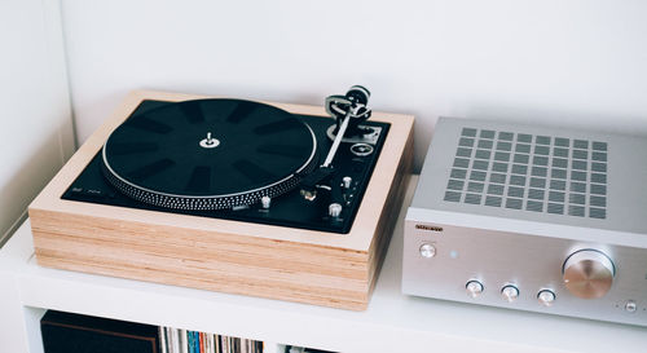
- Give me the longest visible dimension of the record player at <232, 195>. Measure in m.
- 0.49 m
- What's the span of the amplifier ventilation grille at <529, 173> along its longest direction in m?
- 0.20 m
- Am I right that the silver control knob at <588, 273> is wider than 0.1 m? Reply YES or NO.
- NO
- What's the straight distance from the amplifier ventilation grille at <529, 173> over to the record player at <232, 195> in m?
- 0.39 m
